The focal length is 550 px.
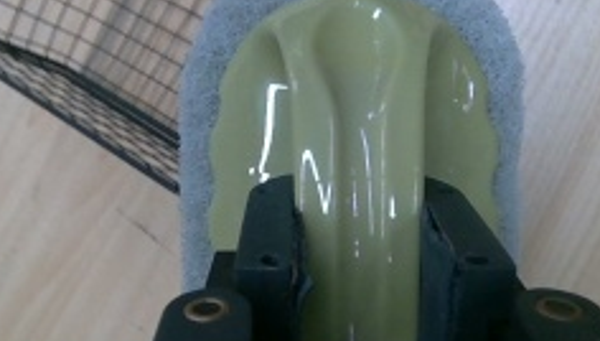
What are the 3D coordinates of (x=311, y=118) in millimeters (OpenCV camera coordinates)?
(2, -9, 92)

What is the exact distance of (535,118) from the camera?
0.742ft

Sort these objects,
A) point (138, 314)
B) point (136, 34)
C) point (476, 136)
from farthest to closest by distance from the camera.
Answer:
1. point (136, 34)
2. point (138, 314)
3. point (476, 136)

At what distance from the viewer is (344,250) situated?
8.8cm

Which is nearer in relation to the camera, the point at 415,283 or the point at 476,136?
the point at 415,283

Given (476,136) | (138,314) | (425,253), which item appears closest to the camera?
(425,253)

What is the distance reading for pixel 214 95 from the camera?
0.123 meters

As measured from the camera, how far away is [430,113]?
10.5cm

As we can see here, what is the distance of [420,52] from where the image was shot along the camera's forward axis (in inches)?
3.70

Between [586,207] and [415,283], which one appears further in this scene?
[586,207]

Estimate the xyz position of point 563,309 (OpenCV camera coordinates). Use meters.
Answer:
(0.034, 0.018, 0.071)

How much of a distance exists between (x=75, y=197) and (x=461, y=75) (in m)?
0.248

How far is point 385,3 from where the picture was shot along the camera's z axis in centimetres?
9.6

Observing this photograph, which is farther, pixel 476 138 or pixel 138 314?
pixel 138 314

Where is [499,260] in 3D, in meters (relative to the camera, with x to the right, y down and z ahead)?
(0.028, 0.013, 0.076)

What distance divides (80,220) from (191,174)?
18.8cm

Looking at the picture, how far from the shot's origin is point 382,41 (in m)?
0.094

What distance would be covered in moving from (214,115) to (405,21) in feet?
0.156

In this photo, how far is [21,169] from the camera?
1.032ft

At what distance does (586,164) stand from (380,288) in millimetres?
165

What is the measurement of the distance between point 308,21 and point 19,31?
11.45 inches

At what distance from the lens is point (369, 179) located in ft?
0.295
